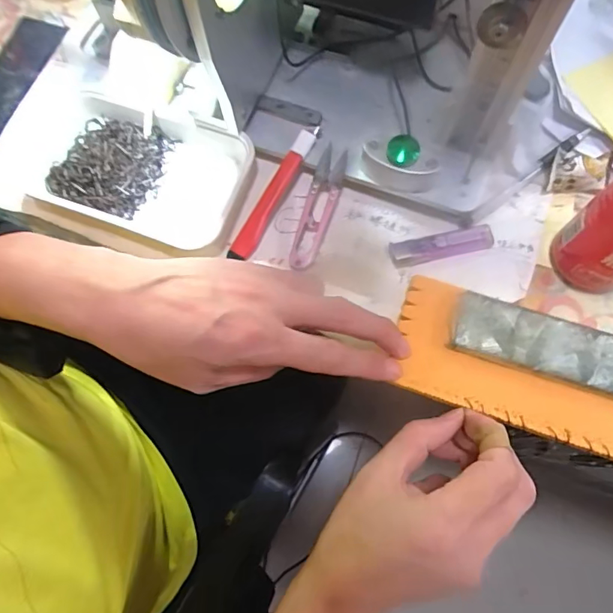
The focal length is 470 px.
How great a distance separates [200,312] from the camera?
281 millimetres

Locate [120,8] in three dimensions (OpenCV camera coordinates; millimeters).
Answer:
(-109, -175, 277)

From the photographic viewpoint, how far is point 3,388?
349 mm

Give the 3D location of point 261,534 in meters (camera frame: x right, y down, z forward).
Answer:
(-0.039, 0.200, 0.413)

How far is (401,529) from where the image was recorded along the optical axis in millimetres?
270

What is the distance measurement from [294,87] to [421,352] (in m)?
0.25

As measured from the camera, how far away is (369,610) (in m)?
0.30

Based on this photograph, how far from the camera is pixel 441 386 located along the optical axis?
316 millimetres

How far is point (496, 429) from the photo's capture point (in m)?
0.28

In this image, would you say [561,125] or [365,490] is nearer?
[365,490]

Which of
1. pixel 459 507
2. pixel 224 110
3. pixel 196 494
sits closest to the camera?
pixel 459 507

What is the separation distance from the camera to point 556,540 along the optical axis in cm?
102.4

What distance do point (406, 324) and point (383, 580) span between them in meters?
0.16

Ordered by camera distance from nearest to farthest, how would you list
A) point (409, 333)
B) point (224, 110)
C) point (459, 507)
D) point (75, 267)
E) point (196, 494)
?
1. point (459, 507)
2. point (75, 267)
3. point (409, 333)
4. point (224, 110)
5. point (196, 494)

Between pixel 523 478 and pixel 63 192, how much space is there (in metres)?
0.40

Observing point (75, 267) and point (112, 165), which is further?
point (112, 165)

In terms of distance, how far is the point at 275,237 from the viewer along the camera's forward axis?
382 mm

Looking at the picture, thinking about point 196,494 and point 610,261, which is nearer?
point 610,261

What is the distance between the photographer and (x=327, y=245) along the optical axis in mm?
381

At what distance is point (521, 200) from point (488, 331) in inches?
5.23

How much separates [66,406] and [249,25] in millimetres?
342

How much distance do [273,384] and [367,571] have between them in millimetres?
278

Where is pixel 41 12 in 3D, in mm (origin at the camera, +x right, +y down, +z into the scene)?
(-270, -300, 482)
